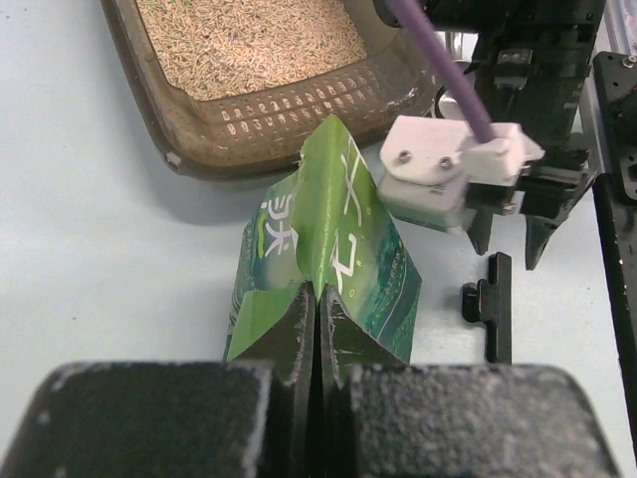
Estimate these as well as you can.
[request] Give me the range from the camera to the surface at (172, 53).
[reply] 39.8cm
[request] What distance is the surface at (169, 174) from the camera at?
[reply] 36.0cm
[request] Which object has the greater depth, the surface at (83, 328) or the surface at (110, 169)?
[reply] The surface at (110, 169)
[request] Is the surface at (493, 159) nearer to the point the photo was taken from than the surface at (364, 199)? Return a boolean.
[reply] True
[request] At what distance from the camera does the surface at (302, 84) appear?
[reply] 32.7cm
